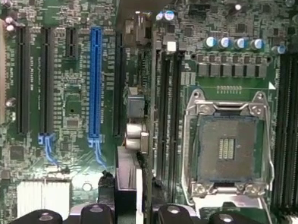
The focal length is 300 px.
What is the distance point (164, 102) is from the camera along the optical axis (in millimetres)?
261

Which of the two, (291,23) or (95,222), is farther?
(291,23)

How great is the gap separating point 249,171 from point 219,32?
127 millimetres

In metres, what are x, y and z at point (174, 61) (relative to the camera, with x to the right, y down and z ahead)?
(0.021, -0.043, 0.255)

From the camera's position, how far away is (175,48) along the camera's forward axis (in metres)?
0.241

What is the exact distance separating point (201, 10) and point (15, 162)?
20.5 cm

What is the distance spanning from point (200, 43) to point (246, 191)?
13.7 cm

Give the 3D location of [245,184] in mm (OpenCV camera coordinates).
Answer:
(85, 64, 280)

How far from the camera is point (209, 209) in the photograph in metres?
0.277

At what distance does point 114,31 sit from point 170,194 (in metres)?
0.151

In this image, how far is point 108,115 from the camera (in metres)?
0.257

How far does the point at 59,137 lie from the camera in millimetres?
254

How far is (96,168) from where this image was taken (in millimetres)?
261

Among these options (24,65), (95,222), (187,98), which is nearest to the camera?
(95,222)

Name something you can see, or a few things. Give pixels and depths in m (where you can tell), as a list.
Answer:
- gpu (131, 112)
- CPU socket (228, 146): 0.275 m

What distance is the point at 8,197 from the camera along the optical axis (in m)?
0.254

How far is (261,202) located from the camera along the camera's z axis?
27.5 centimetres

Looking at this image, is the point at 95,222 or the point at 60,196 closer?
the point at 95,222
